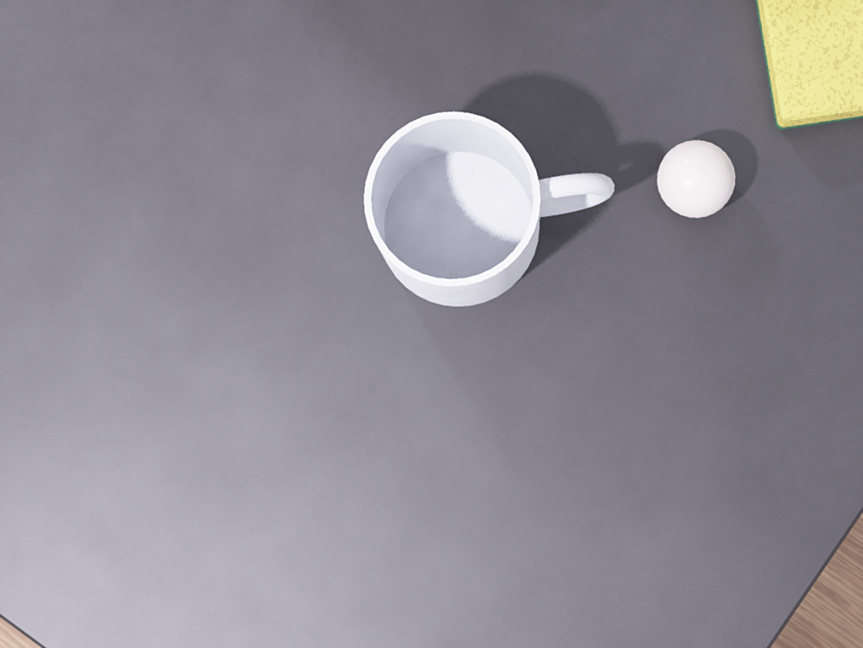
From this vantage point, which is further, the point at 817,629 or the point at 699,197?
the point at 817,629

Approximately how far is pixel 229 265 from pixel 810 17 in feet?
1.036

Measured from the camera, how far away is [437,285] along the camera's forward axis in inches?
33.38

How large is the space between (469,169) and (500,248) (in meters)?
0.043

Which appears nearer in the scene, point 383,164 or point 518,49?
point 383,164

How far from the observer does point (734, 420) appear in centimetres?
91.3

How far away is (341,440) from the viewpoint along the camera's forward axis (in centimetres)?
92.2

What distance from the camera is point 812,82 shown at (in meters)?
0.904

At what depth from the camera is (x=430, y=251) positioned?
92.6 cm

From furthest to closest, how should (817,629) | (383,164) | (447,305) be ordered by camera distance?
(817,629) → (447,305) → (383,164)

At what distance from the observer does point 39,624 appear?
921 mm

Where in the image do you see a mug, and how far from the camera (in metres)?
(464, 207), 0.927 metres

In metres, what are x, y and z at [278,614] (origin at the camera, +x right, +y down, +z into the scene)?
(-0.076, 0.145, 0.915)

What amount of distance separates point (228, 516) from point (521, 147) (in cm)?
24.0

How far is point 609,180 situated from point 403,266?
10.9 cm

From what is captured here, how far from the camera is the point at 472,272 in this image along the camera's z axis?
0.924 m

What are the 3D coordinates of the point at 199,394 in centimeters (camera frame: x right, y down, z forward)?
(-11.8, 3.6, 92.9)

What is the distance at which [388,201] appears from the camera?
92.8 cm
